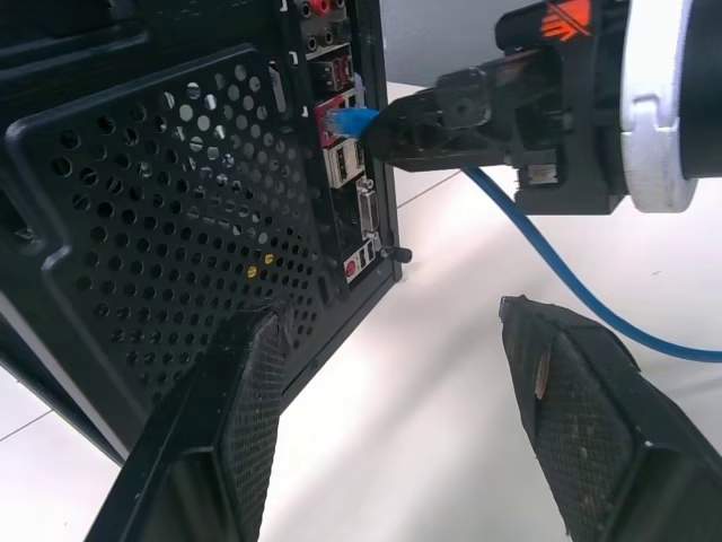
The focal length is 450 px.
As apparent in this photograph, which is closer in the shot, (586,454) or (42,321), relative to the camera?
(586,454)

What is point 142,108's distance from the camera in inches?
5.35

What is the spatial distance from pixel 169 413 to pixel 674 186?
0.123m

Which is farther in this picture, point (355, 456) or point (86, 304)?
point (355, 456)

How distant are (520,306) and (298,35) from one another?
0.470 feet

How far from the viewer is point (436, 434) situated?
21.6 cm

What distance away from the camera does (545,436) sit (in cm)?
7.9

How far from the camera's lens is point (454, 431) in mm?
216

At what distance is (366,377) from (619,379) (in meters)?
0.195

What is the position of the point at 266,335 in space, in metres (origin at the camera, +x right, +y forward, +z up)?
(-0.018, 0.083, -0.012)

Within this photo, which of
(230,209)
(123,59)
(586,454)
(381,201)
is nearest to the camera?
(586,454)

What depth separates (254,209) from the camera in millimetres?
187

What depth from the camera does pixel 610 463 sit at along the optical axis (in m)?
0.062

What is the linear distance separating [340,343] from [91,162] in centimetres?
17.6

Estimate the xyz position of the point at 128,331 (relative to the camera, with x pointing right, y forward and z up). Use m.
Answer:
(-0.081, 0.153, -0.020)

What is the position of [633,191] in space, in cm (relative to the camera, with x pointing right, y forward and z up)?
(7.2, 11.6, 2.2)

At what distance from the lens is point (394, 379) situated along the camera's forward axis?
24.7 centimetres

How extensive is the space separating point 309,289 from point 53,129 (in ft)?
0.447

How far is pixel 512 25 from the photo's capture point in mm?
120

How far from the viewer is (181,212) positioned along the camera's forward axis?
0.517 ft

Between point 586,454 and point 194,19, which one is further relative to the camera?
point 194,19

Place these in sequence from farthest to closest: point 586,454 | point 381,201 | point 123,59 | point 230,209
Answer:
1. point 381,201
2. point 230,209
3. point 123,59
4. point 586,454
